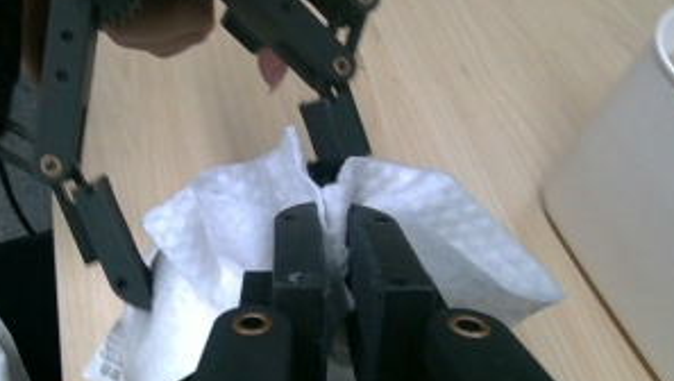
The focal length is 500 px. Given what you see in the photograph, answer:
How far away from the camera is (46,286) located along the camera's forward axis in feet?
1.316

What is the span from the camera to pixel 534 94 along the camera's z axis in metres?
0.420

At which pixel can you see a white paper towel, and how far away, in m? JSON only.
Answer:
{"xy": [418, 223], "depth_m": 0.119}

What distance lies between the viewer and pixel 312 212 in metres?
0.098

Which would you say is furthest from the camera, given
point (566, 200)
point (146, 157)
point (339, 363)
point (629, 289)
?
point (146, 157)

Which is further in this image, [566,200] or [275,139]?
[275,139]

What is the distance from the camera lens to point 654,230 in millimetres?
271

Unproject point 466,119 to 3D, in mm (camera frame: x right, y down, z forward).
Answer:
(100, -56, 403)

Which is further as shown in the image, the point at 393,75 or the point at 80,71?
the point at 393,75

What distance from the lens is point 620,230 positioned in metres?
0.293

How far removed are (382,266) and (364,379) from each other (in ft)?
0.063

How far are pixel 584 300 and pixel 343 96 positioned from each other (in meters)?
0.262

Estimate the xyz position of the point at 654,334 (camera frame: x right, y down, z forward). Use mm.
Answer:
(177, 82, 295)

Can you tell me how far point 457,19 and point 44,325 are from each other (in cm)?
44.5

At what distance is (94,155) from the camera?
36.5 centimetres

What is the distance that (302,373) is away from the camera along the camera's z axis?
0.242 ft

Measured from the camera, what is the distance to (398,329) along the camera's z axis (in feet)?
0.241

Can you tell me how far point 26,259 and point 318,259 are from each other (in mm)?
439
